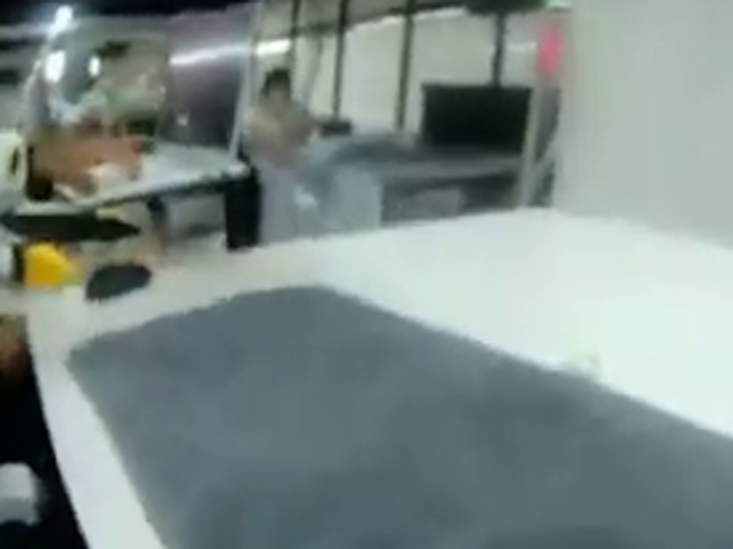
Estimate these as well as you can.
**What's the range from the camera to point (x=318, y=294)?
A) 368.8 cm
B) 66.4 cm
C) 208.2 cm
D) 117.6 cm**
B)

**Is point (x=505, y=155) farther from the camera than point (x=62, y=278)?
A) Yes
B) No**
A)

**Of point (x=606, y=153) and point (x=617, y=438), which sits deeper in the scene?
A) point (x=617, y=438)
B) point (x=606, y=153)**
B)

